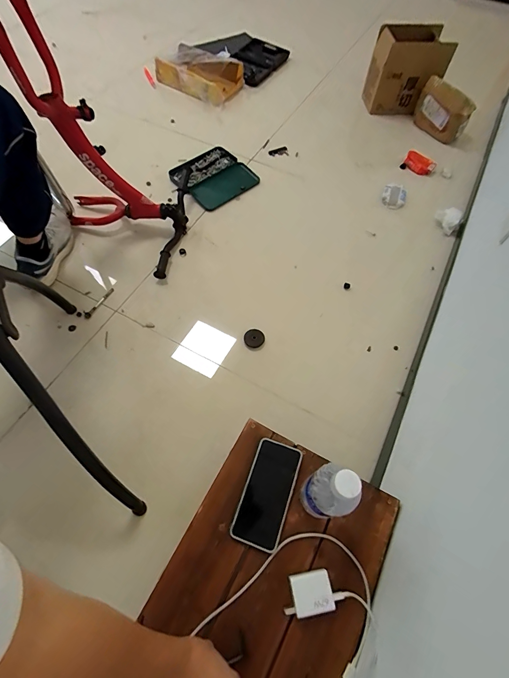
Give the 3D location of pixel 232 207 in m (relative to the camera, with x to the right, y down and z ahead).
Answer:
(-0.077, -0.455, 1.164)

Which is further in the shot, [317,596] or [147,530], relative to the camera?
[147,530]

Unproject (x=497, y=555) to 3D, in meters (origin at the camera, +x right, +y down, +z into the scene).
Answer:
(0.643, 0.573, 0.886)

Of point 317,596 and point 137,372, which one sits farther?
point 137,372

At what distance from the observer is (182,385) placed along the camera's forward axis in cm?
88.0

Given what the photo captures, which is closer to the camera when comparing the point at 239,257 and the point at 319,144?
the point at 239,257

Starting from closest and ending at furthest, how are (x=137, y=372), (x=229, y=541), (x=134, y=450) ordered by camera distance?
(x=229, y=541) < (x=134, y=450) < (x=137, y=372)

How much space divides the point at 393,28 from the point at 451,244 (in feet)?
2.99

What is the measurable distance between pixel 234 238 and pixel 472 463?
3.207 feet

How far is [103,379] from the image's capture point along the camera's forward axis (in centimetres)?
87.2

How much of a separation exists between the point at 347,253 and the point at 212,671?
1006 mm

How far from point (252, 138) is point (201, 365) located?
1.07m

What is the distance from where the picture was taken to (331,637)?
1.640ft

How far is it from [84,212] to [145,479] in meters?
0.91

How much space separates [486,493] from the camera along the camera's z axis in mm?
931

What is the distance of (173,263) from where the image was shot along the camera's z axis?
1.04 meters

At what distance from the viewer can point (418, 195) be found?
126.9 centimetres

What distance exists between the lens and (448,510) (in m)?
0.96

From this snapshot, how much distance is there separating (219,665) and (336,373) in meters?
0.64

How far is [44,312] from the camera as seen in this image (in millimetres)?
926

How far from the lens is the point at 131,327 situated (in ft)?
3.05

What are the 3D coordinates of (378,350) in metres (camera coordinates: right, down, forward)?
(0.336, 0.032, 0.910)

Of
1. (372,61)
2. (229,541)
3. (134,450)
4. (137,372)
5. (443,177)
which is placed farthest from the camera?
(372,61)
